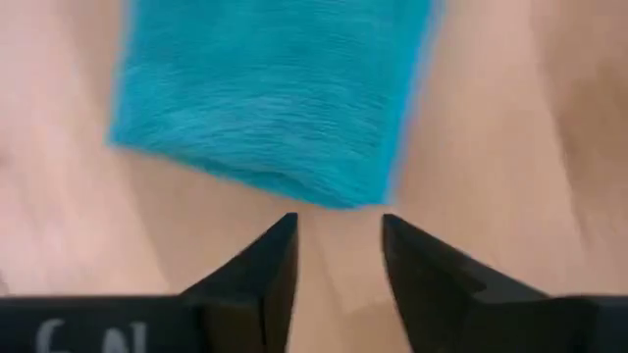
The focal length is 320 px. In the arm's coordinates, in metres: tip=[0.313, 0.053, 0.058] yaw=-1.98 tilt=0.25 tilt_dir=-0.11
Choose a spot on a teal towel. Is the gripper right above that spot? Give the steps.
Teal towel: pixel (265, 83)
Where the gripper would land: (344, 200)
Error right in the picture ≈ -0.039 m
Error up in the picture ≈ 0.057 m
Picture right, in the arm's axes = (cos(yaw), sin(yaw)) = (cos(-1.98), sin(-1.98)) = (-0.398, -0.917)
Picture up, in the arm's axes = (-sin(yaw), cos(yaw)) = (0.917, -0.398)
Move = error right · picture right + error up · picture up = -0.039 · (-0.398, -0.917) + 0.057 · (0.917, -0.398) = (0.068, 0.013) m
Target = tip + move = (0.313, 0.053) + (0.068, 0.013) = (0.381, 0.066) m
Length of the move = √(0.068² + 0.013²) = 0.069 m
Lined up (within 0.02 m)? 0.069 ≥ 0.02, so no
